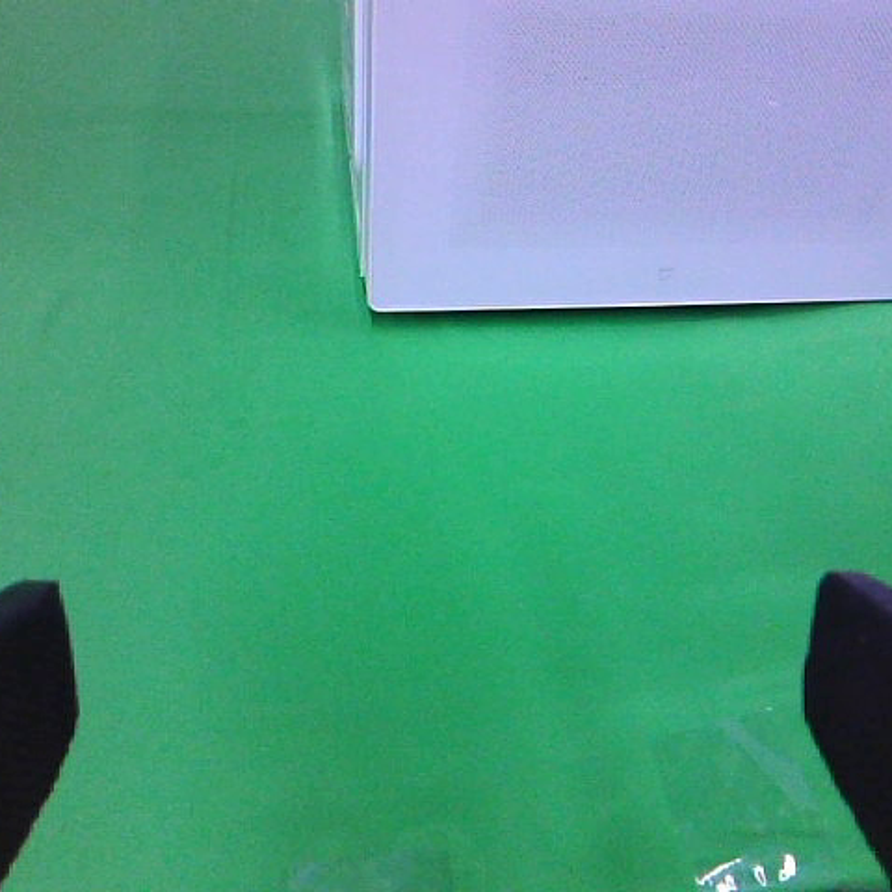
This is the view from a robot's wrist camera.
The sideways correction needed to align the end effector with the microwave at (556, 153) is 6.3 centimeters to the right.
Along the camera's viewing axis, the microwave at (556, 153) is 47.2 centimeters out.
